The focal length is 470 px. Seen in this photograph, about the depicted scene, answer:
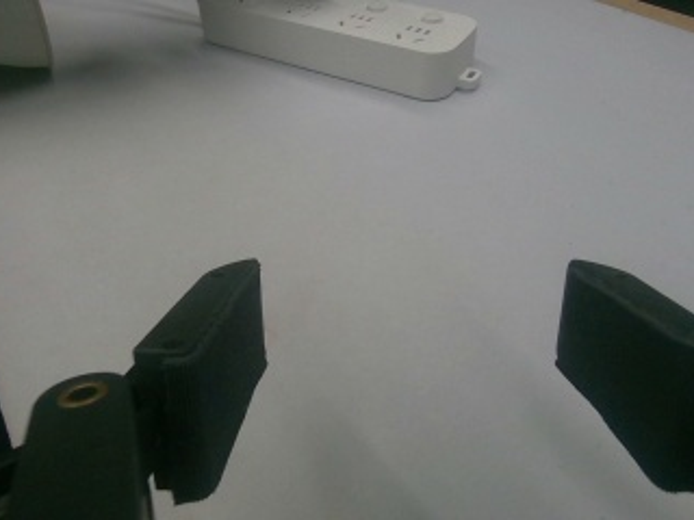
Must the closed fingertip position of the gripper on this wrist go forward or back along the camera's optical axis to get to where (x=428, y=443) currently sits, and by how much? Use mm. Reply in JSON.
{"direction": "forward", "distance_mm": 37}

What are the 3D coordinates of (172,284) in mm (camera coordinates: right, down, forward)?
(-72, 10, 195)

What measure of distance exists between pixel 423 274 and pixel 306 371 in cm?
6.5

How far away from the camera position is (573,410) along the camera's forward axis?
0.155 metres

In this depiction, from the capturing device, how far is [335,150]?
0.857ft

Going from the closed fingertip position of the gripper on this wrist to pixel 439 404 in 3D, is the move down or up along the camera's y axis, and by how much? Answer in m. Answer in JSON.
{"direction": "down", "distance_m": 0.042}

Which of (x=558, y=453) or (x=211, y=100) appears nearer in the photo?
(x=558, y=453)

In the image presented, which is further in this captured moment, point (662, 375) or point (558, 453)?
point (558, 453)

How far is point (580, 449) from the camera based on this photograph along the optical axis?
0.479 ft

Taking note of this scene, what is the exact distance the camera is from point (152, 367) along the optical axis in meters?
0.067

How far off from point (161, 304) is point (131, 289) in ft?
0.054

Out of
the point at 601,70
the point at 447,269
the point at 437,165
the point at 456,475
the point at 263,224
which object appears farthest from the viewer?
the point at 601,70

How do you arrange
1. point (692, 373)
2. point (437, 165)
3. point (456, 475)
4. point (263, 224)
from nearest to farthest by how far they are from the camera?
point (692, 373) → point (456, 475) → point (263, 224) → point (437, 165)

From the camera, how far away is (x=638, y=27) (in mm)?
378

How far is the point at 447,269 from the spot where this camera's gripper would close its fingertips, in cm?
9.3

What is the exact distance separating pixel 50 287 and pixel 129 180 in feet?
0.233

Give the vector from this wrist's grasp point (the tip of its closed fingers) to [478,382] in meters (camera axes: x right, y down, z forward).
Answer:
(0.034, 0.036, 0.051)

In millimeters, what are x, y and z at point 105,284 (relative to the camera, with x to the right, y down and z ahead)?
(-99, 10, 196)

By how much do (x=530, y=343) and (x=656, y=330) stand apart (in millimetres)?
104

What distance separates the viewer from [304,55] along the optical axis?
320 mm

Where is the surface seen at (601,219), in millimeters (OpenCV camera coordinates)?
(121, -19, 220)

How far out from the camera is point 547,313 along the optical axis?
0.183 metres

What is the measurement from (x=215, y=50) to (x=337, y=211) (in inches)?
8.07

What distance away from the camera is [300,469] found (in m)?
0.144

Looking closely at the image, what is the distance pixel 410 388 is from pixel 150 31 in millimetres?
360

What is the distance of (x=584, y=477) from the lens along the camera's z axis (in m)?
0.140
